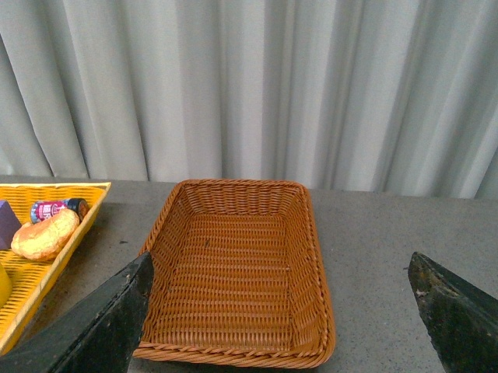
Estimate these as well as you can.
Question: From the fingertips, how far forward (along the gripper axis) is the basket @ <310, 257>? (Unit: millimetres)
Answer: 242 mm

Question: left or right of the gripper, the basket @ <310, 257>?
Answer: right

